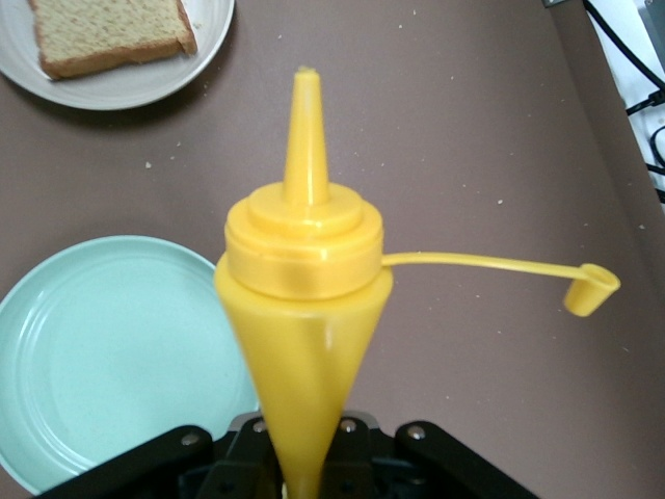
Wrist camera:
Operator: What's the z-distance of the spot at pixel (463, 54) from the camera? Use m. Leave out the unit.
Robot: 0.363
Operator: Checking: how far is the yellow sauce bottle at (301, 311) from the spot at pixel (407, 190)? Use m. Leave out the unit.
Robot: 0.279
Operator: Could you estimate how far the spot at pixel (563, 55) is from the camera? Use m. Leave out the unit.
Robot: 0.373
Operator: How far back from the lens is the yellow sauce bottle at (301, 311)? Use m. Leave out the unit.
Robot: 0.085
